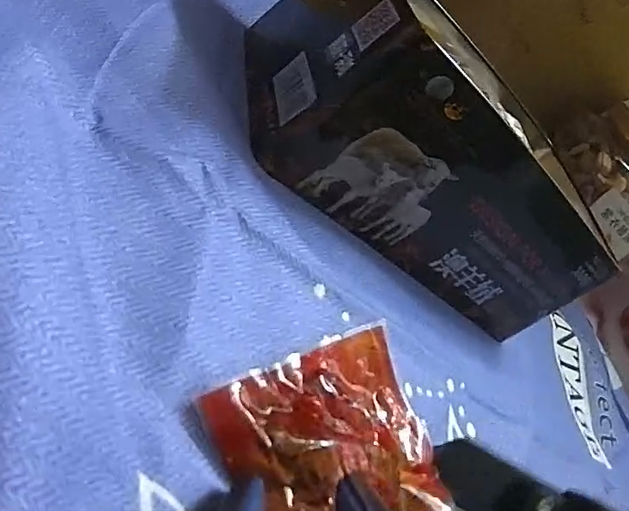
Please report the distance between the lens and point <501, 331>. 34.4 cm.
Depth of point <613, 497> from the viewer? 37.2 cm.
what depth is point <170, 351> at 15.7 cm.
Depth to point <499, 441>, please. 28.2 cm.
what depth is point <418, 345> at 26.6 cm.
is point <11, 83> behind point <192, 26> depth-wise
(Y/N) N.
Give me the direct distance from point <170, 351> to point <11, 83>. 8.6 cm.
